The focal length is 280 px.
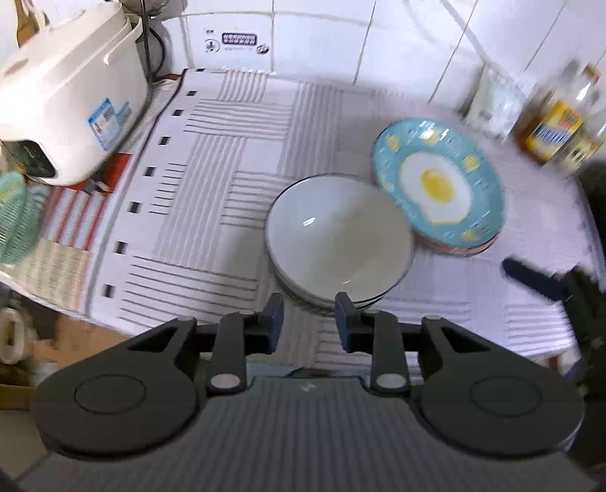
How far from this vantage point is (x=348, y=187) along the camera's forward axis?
0.245 meters

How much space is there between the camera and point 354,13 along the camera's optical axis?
0.334m

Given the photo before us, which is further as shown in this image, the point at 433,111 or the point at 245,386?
the point at 433,111

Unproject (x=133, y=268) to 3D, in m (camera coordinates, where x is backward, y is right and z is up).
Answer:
(-0.275, -0.186, -0.037)

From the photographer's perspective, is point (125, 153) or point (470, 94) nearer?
point (125, 153)

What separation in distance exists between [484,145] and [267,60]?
0.416 metres

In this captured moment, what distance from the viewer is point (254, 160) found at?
0.354m

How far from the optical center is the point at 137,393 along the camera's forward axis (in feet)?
0.165

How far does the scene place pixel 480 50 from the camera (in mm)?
340

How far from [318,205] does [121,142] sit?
0.324 m

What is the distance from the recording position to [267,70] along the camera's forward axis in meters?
0.440

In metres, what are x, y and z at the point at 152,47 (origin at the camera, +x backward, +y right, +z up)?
(-0.363, -0.261, 0.323)

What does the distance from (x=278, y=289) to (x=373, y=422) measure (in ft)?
0.792

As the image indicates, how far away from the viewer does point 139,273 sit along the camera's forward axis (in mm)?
273

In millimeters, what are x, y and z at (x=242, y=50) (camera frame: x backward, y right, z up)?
(-401, -102, 309)

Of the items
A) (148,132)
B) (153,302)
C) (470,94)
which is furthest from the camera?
(470,94)

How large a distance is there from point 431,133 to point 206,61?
39.2 centimetres

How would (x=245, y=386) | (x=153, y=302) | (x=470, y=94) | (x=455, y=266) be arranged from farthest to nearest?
(x=470, y=94) > (x=455, y=266) > (x=153, y=302) > (x=245, y=386)

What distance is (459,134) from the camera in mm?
365

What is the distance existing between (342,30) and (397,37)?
8.9 cm

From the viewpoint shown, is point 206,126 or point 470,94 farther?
point 470,94

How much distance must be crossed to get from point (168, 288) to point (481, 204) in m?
0.400

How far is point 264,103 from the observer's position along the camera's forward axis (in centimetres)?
40.4
